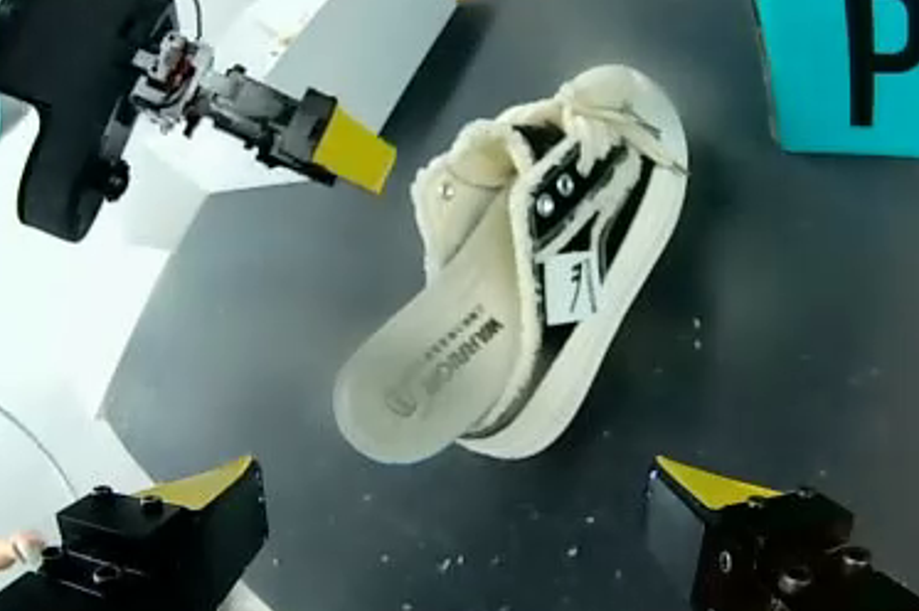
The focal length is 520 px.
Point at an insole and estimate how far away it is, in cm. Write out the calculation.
Position in the image: (437, 365)
Edges: (410, 303), (502, 388)
Span in pixels = sqrt((502 - 410)^2 + (388 - 303)^2) = 125 px
True span: about 6.4 cm
Distance = focal length * true span / span in pixels = 520 * 6.4 / 125 = 26.6 cm
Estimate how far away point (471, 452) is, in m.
0.294
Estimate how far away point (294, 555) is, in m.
0.324
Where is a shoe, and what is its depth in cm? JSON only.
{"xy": [545, 213], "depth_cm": 24.5}
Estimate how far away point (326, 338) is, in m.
0.418
